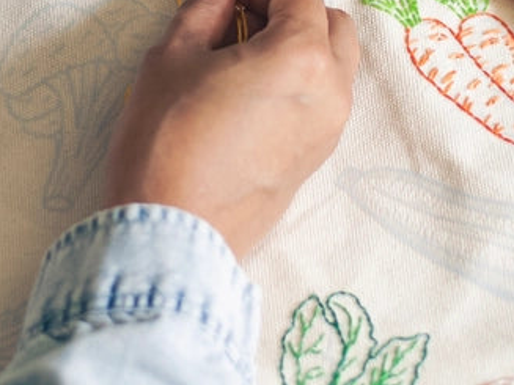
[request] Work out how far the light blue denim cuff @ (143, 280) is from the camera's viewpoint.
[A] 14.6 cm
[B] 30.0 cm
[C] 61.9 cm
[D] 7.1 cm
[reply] [C] 61.9 cm
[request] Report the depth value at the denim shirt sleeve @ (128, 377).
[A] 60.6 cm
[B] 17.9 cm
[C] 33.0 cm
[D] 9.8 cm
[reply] [A] 60.6 cm
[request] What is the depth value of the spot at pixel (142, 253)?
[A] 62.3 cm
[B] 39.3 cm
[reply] [A] 62.3 cm
